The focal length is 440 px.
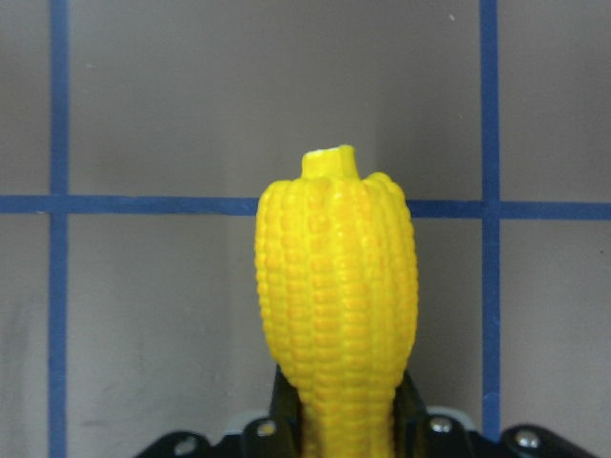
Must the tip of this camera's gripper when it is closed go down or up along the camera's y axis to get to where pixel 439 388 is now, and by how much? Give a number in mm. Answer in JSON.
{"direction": "down", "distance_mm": 28}

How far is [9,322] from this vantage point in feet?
0.780

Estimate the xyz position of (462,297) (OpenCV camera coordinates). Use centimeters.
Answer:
(8.4, 3.6, 24.0)

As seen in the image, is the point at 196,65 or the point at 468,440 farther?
the point at 196,65

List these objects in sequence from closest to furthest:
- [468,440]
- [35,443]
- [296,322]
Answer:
1. [468,440]
2. [296,322]
3. [35,443]

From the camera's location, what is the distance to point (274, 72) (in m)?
0.240

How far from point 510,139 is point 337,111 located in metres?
0.096

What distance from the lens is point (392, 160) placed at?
241 mm

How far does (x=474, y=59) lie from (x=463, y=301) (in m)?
0.132

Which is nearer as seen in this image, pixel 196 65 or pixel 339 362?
pixel 339 362

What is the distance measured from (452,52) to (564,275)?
0.137m

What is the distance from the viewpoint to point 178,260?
0.240 meters

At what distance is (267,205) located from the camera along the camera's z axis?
0.138m

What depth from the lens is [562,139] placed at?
9.58 inches

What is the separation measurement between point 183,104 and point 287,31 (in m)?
0.069

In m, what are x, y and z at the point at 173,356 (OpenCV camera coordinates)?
(-0.072, 0.068, 0.240)

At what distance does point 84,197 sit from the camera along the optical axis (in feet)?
0.782

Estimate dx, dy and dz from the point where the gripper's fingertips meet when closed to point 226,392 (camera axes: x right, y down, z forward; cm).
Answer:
(-5.6, 3.0, 8.0)

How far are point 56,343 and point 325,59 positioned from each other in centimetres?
21.1

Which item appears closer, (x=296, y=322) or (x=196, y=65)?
(x=296, y=322)

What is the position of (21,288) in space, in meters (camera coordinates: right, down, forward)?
(-0.154, 0.031, 0.238)

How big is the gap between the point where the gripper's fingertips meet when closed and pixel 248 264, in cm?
9.9

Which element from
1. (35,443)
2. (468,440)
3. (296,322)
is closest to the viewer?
(468,440)

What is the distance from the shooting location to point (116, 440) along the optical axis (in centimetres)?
23.9

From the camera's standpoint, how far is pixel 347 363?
127 mm

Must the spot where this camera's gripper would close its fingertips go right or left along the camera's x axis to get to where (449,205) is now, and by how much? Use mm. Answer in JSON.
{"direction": "right", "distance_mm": 65}

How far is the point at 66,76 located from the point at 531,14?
25.5 centimetres
